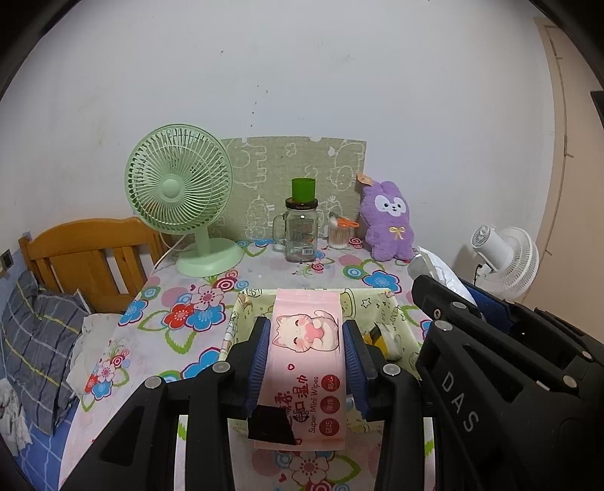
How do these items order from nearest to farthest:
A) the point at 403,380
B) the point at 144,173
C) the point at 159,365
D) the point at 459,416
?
the point at 459,416, the point at 403,380, the point at 159,365, the point at 144,173

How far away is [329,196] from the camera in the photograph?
24.16 inches

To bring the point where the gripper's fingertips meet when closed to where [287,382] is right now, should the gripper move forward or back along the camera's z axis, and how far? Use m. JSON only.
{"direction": "back", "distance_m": 0.034}

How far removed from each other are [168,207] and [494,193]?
1044 millimetres

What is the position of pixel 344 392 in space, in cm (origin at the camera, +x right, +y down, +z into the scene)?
(1.8, 6.0, 9.5)

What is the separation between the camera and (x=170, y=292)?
0.42 metres

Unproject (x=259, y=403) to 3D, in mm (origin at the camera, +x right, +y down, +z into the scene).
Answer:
(-20, 62, 89)

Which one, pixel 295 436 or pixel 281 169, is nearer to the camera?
pixel 295 436

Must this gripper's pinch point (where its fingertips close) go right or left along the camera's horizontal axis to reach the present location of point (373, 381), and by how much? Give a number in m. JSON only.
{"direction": "right", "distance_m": 0.024}

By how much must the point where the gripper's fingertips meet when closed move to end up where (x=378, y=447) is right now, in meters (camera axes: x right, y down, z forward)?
(0.082, 0.168, 0.056)

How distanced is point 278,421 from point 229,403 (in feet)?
0.12

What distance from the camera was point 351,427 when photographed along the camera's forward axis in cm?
18.5

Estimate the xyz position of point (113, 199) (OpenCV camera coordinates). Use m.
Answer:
(-0.582, -0.194, 0.508)

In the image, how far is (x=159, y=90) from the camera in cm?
39.0

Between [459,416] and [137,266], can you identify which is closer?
[459,416]

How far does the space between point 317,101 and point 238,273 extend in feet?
1.51

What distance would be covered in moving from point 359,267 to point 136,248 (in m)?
0.66

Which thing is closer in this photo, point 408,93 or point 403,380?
point 403,380

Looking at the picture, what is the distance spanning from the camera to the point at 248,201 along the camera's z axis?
59.5 cm

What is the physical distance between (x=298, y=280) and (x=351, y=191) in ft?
1.00

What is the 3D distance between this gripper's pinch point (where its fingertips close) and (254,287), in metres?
0.33

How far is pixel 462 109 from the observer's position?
0.49 m

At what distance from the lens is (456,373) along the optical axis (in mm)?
48

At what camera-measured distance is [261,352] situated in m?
0.10

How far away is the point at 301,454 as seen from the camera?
0.609ft

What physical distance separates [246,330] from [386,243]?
39.9 centimetres

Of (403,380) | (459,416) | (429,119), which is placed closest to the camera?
(459,416)
